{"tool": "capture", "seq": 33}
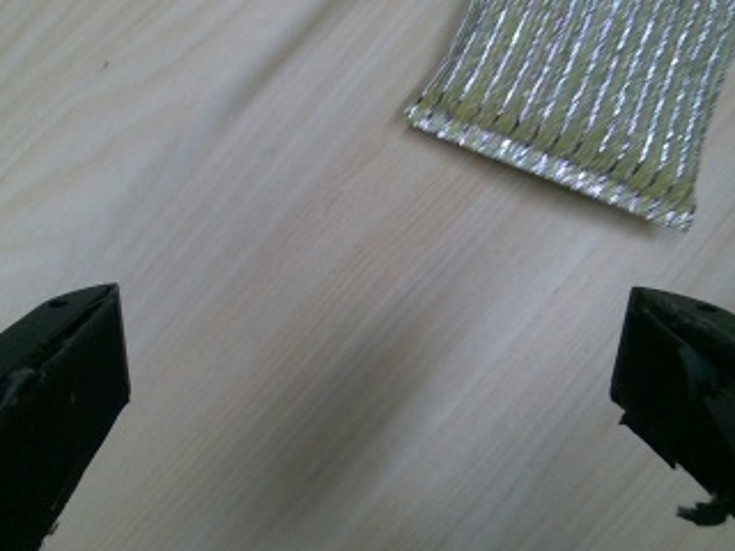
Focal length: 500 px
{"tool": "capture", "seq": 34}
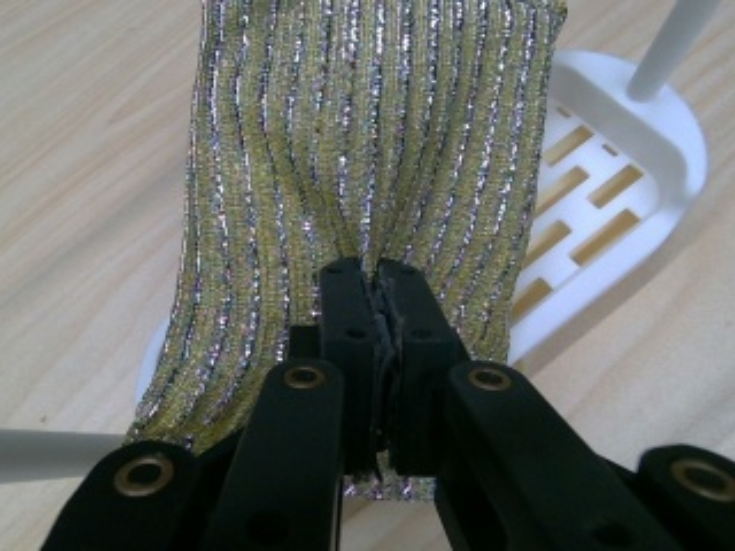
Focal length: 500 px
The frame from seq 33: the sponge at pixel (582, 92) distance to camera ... 0.172 metres.
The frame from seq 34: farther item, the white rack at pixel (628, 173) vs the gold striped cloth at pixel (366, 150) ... The white rack.
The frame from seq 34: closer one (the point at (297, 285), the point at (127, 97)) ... The point at (297, 285).
